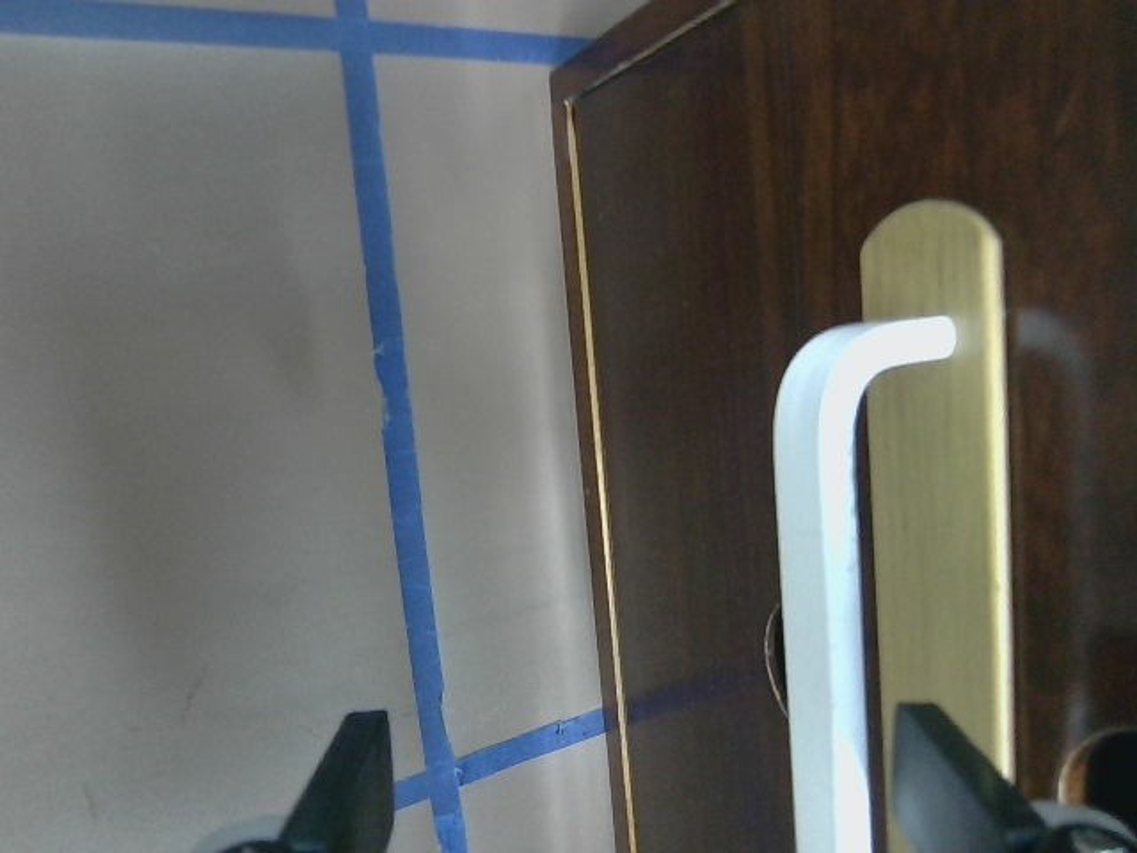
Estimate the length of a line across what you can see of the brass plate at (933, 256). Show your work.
Actual size: about 2.4 cm
Edge pixels: (873, 492), (1006, 487)
Size in pixels = sqrt((1006 - 873)^2 + (492 - 487)^2) = 133 px
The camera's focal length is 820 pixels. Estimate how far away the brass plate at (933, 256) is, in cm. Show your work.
Distance = focal length * actual size / size in pixels = 820 * 2.4 / 133 = 14.8 cm
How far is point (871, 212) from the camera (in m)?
0.164
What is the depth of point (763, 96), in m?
0.187
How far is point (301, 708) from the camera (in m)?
0.258
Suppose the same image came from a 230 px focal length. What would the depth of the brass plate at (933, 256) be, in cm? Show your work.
Distance = focal length * actual size / size in pixels = 230 * 2.4 / 133 = 4.2 cm
